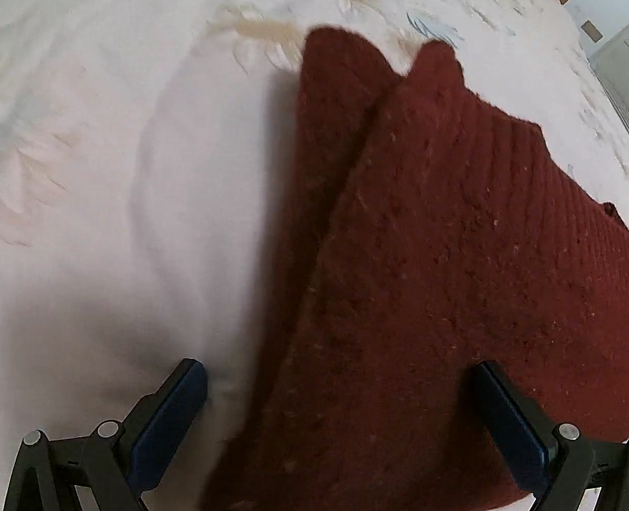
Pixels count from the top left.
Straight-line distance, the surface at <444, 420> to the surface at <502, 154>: 13.7 centimetres.
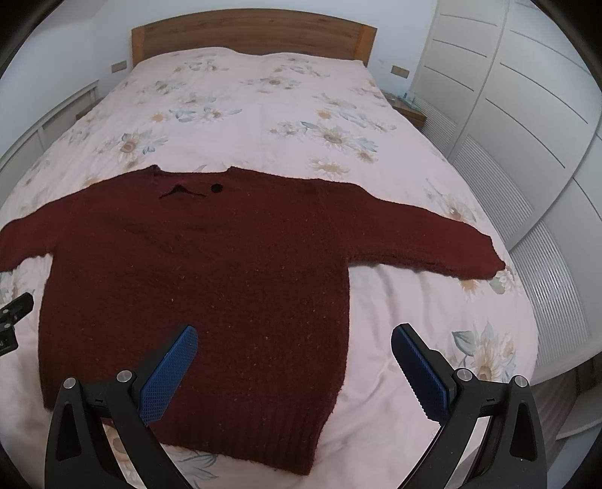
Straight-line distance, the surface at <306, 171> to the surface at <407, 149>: 41.7 centimetres.
